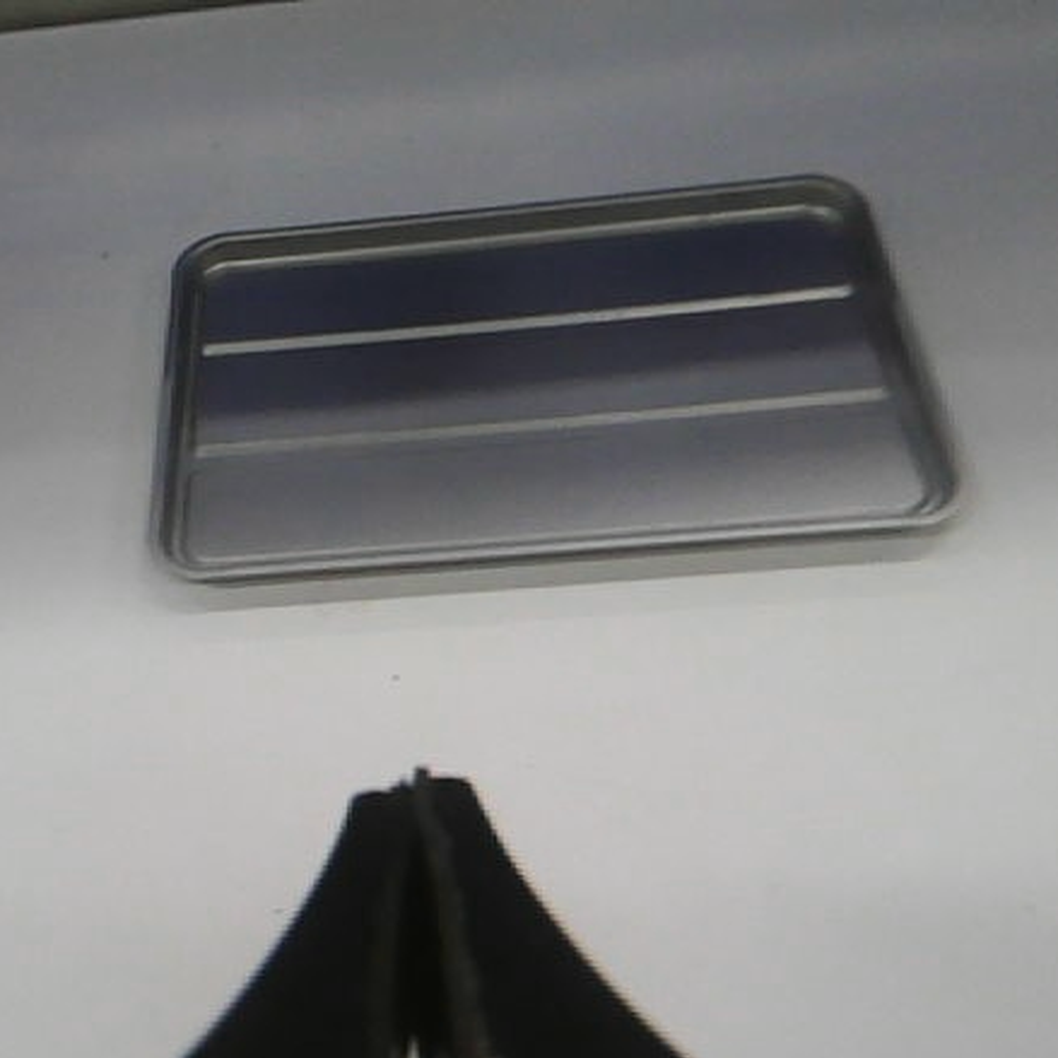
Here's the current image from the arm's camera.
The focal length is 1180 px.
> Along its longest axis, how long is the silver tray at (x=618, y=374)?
23.4 centimetres
